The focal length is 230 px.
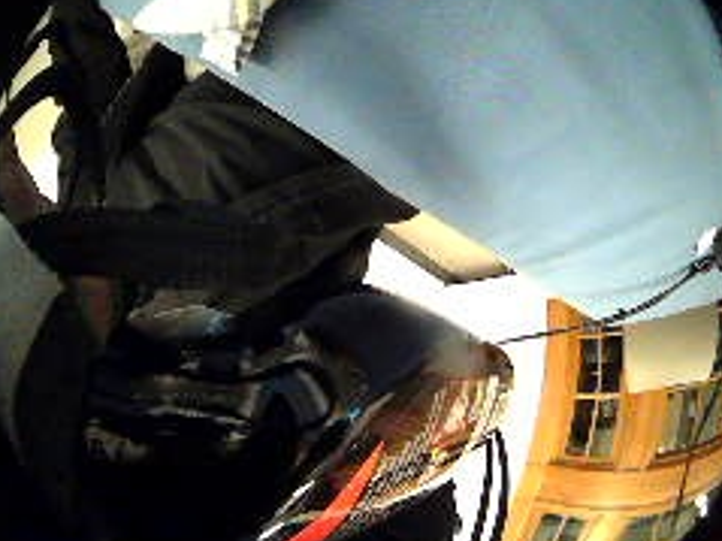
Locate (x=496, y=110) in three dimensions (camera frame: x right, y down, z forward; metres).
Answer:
(0.075, -0.090, 0.100)

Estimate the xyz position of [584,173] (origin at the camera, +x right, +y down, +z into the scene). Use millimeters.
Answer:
(145, -62, 102)

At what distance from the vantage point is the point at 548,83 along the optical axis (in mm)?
71

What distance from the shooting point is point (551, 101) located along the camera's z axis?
0.258 feet

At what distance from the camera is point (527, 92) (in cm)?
8.2

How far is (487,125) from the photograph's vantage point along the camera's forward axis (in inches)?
4.37

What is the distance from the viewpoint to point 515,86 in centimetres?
8.3

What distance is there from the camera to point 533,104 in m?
0.086

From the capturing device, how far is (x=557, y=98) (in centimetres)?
7.5

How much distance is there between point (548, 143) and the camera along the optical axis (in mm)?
101

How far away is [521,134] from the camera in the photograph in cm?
10.5
